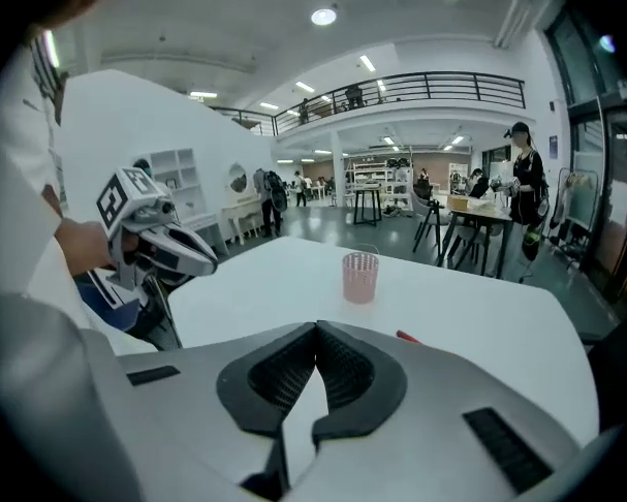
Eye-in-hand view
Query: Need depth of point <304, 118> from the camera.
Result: It's roughly 409 cm from the lens.
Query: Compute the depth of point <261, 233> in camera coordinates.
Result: Maybe 327 cm.
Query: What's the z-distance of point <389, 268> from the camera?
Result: Maybe 48 cm.
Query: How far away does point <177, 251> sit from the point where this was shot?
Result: Point <177, 251> sits about 15 cm away.
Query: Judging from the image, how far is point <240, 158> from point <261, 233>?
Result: They're about 169 cm apart.
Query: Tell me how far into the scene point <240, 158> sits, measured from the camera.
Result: 282 cm from the camera.
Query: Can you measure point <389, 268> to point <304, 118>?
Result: ~566 cm
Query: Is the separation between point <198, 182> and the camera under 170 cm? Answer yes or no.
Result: no
